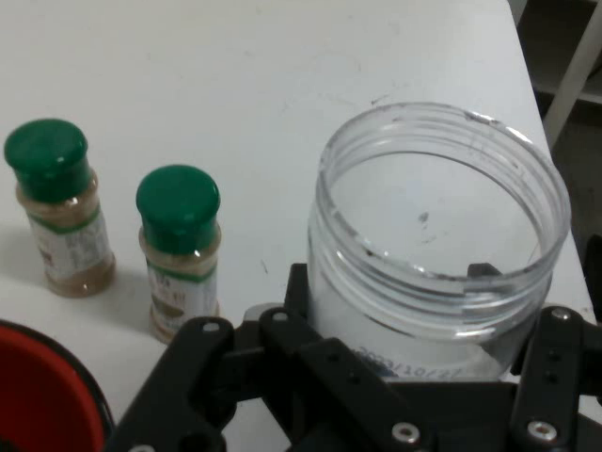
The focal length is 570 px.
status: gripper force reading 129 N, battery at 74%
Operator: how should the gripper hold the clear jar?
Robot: gently around its sides, keeping it upright
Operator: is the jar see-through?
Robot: yes, it's clear
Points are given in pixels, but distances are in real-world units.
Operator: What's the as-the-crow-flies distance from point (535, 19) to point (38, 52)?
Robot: 119.7 cm.
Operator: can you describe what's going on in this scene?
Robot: a black gripper is around a clear, open jar over a white tabletop. two small seasoning-style bottles with green caps stand to the left, and part of a red container with a black rim shows in the lower left corner.
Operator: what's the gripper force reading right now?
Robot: the gripper force reading is 129 N.
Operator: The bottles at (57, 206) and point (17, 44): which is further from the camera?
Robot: Point (17, 44).
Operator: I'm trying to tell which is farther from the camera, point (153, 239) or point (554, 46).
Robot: Point (554, 46).
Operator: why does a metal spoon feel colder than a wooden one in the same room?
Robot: metal conducts heat away from your hand faster than wood does.
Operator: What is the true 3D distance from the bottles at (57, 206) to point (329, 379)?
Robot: 21.2 cm.
